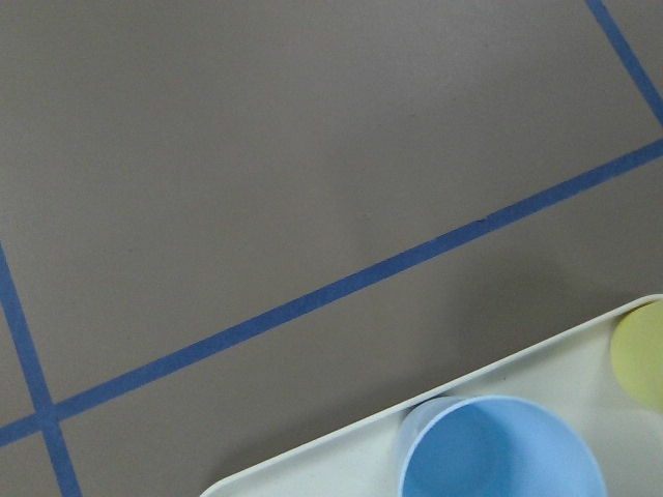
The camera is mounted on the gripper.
depth of the spot at (16, 299)
Use centimeters. Round it. Write numbers in words.
Twenty-seven centimetres

Tell me the distance from the camera to the spot at (79, 164). Use centimeters. Round it. Write numbers in words.
Twenty-nine centimetres

how far away is the spot at (117, 175) from the camera in this shot
Use centimeters. Round it. Write numbers in words.
Twenty-nine centimetres

How far off is the spot at (565, 206) from whoever took this picture, in centimeters? Round it. Write numbers in words.
Twenty-eight centimetres

